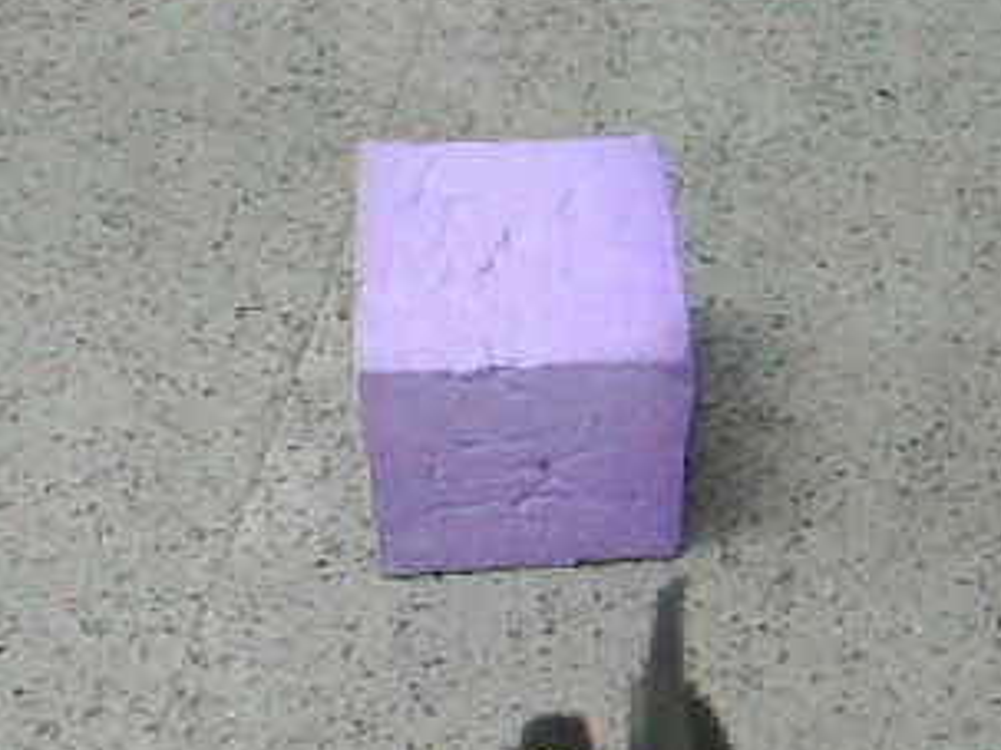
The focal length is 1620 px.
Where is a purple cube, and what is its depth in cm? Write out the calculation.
Pixel: (520, 285)
Edge pixels: (518, 143), (529, 562)
Size in the image = √((529 - 518)² + (562 - 143)²) = 419 px
True size ≈ 8.0 cm
Depth = focal length · true size / size in the image = 1620 · 8.0 / 419 = 30.9 cm
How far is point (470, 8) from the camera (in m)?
0.440
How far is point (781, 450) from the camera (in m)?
0.338
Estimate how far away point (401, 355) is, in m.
0.274
